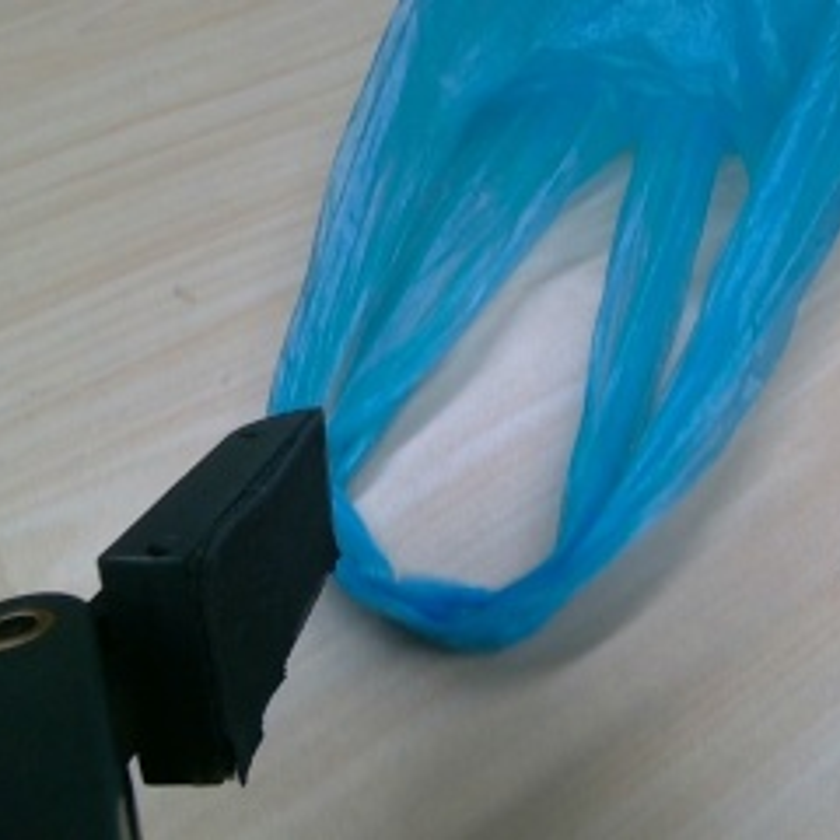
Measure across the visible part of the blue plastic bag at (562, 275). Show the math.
Actual span: about 12.1 cm
Edge pixels: (332, 187), (776, 358)
Span in the image = sqrt((776 - 332)^2 + (358 - 187)^2) = 476 px
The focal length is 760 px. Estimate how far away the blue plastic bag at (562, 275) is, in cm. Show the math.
Distance from the camera = focal length * actual span / span in the image = 760 * 12.1 / 476 = 19.3 cm
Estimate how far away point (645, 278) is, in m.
0.185
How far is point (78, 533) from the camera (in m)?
0.154
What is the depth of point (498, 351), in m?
0.177
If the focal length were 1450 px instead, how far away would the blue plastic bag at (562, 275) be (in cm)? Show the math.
Distance from the camera = focal length * actual span / span in the image = 1450 * 12.1 / 476 = 36.9 cm
